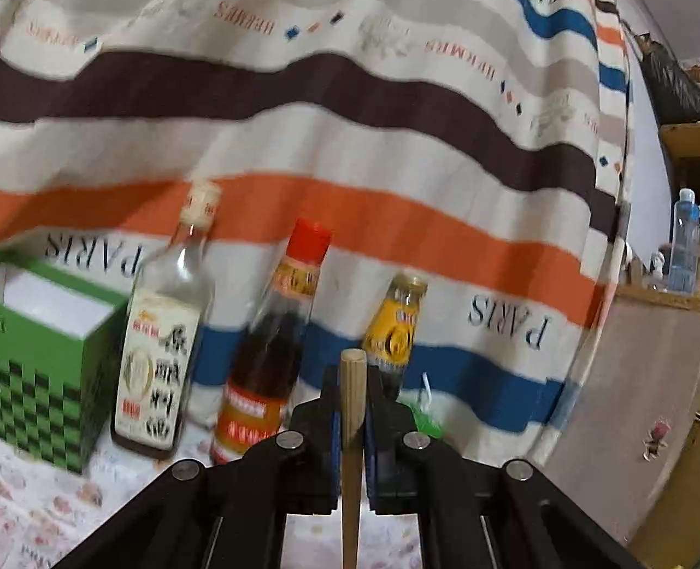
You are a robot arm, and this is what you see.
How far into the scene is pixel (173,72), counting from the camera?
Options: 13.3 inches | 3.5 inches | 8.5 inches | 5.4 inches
8.5 inches
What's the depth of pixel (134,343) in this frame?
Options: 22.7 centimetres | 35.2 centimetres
22.7 centimetres
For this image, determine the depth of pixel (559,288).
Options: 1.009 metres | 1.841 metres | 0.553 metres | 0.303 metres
0.303 metres
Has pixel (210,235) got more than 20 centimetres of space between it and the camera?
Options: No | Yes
Yes
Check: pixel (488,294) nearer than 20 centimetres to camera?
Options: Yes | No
No
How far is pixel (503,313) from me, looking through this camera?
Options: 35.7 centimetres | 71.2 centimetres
35.7 centimetres
